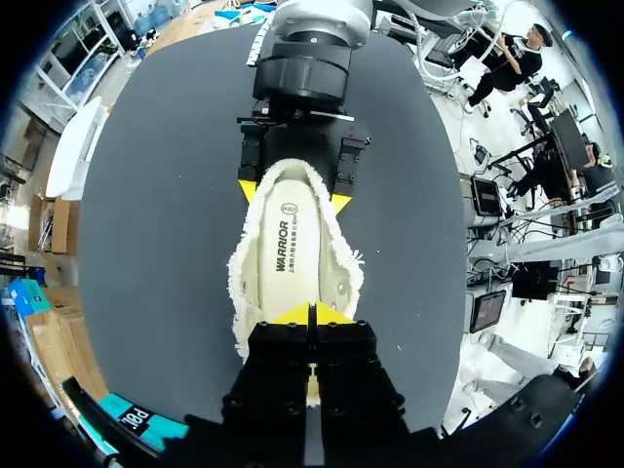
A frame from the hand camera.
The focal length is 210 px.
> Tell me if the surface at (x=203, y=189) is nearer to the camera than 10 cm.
no
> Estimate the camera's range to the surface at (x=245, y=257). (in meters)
0.137 m
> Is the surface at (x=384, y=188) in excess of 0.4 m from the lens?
no
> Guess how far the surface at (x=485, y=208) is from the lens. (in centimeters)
74.7 cm
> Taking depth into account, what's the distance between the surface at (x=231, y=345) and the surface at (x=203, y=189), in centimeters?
19.4 cm
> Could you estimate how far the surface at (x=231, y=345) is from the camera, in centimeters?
20.5 cm
